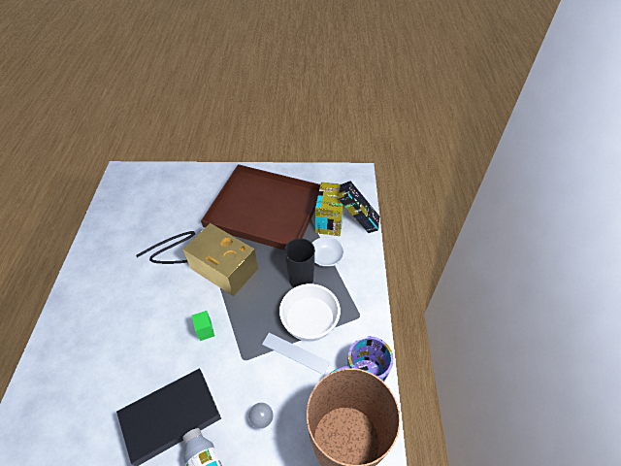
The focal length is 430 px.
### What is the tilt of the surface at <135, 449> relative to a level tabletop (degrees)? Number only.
0

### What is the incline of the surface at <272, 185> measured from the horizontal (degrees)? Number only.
0

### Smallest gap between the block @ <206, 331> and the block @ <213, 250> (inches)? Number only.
2.7

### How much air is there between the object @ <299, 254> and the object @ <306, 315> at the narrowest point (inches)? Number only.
0.3

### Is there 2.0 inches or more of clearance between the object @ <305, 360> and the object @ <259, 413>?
yes

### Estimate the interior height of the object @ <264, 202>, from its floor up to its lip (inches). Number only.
0.8

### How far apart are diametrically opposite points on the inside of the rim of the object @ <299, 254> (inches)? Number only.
2.2

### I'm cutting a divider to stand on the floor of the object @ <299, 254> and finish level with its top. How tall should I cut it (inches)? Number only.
4.1

